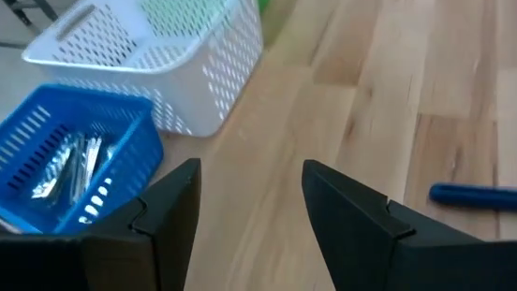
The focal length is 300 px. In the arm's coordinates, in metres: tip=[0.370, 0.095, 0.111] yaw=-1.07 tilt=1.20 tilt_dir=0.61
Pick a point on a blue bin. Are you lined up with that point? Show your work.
Blue bin: at (55, 154)
Spot straight below the gripper: (288, 280)
Error right in the picture: about -0.208 m
Error up in the picture: about 0.133 m
Picture right, in the arm's axes = (cos(yaw), sin(yaw)) = (cos(-1.07), sin(-1.07)) = (0.480, -0.877)
Picture up, in the arm's axes = (-sin(yaw), cos(yaw)) = (0.877, 0.480)
Move = error right * picture right + error up * picture up = -0.208 * (0.480, -0.877) + 0.133 * (0.877, 0.480) = (0.017, 0.246) m
New position = tip + move = (0.370, 0.095) + (0.017, 0.246) = (0.387, 0.341) m
Distance to move = sqrt(0.017^2 + 0.246^2) = 0.247 m
Lined up (within 0.02 m)? 0.247 >= 0.02, so no
